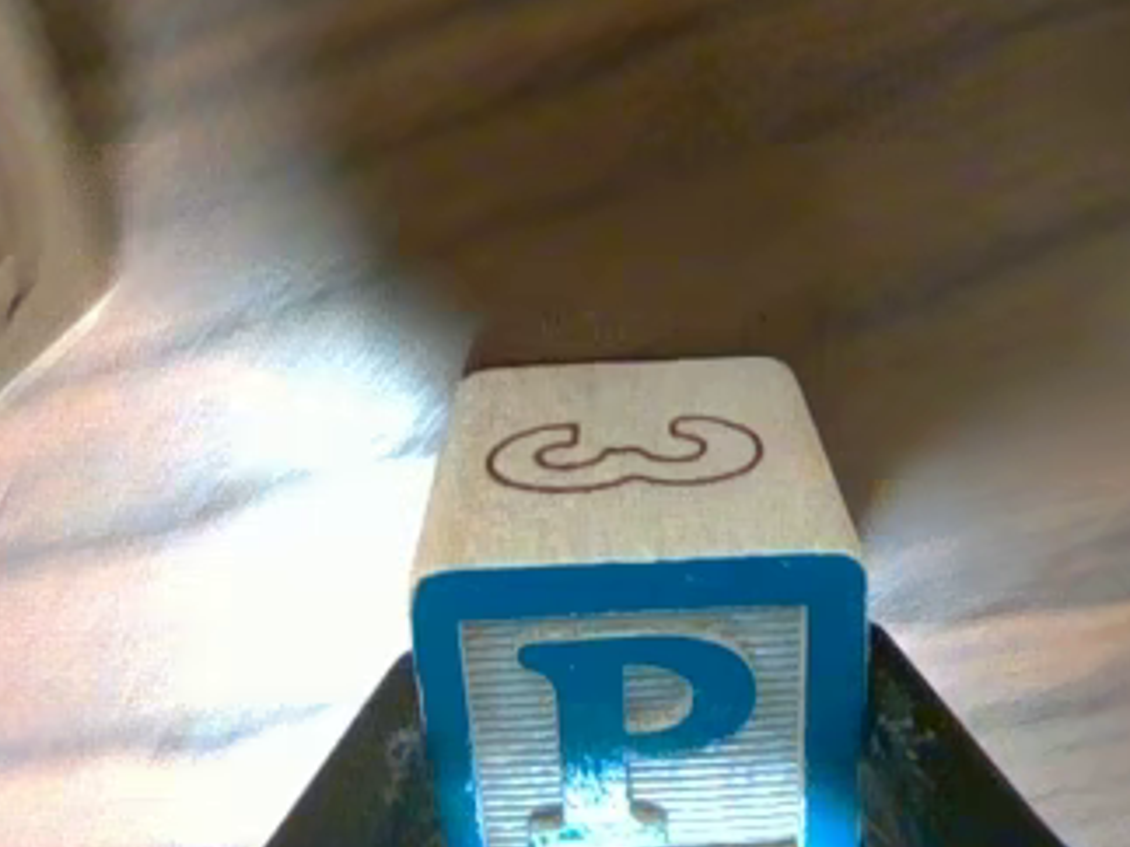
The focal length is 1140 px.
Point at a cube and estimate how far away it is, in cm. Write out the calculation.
Position in the image: (641, 635)
Edge pixels: (414, 640), (865, 623)
Span in pixels = √((865 - 414)² + (640 - 623)²) = 451 px
Actual span ≈ 3.0 cm
Depth = focal length × actual span / span in pixels = 1140 × 3.0 / 451 = 7.6 cm
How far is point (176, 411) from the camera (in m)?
0.102
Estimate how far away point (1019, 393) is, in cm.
10.0
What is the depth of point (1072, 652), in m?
0.111
